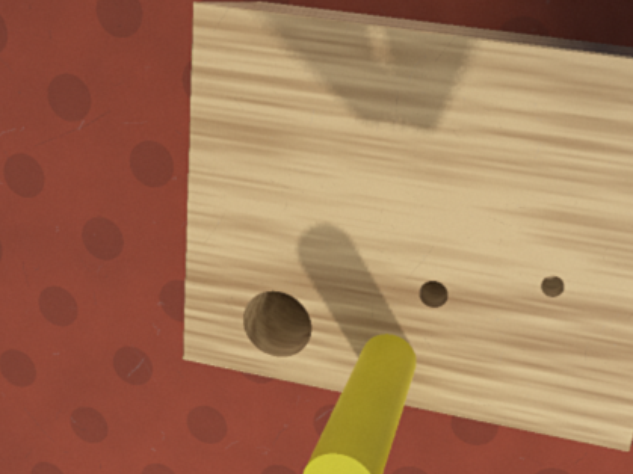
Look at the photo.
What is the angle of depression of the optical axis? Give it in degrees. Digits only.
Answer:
66
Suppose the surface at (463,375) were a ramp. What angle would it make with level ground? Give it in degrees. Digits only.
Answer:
0
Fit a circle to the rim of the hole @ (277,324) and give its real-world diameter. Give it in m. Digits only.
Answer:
0.02
